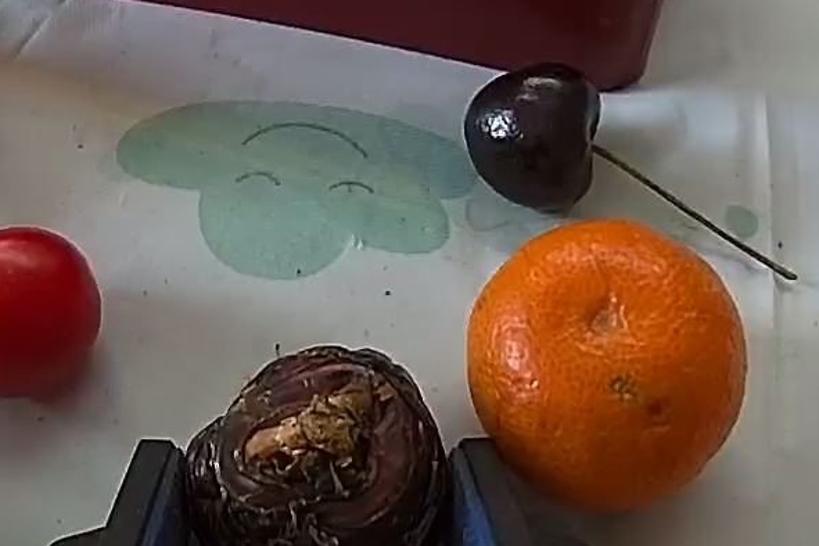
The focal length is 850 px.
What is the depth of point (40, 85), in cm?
18.5
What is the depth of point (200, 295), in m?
0.151
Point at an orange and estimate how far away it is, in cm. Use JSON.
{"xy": [607, 362], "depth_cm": 10.6}
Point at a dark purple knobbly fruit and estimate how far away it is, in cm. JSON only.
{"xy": [322, 474], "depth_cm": 10.7}
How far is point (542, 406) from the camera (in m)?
0.109
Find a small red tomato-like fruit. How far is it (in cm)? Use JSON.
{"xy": [14, 305], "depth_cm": 12.5}
